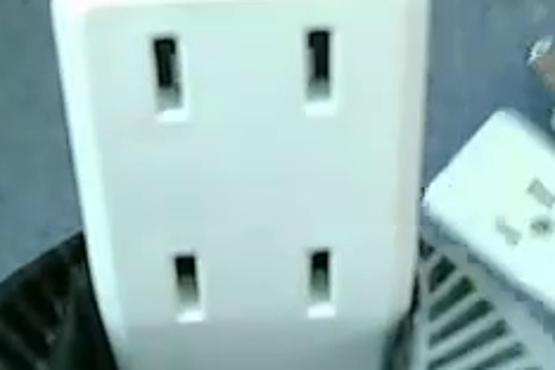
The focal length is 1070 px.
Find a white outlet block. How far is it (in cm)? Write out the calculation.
Location: (245, 112)
Edges: (75, 153), (420, 134)
Span in the image = sqrt((420 - 75)^2 + (153 - 134)^2) = 346 px
Physical span: about 3.4 cm
Depth = focal length * physical span / span in the image = 1070 * 3.4 / 346 = 10.5 cm
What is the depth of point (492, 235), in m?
0.25
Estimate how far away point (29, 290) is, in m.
0.12
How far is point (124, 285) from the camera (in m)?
0.11
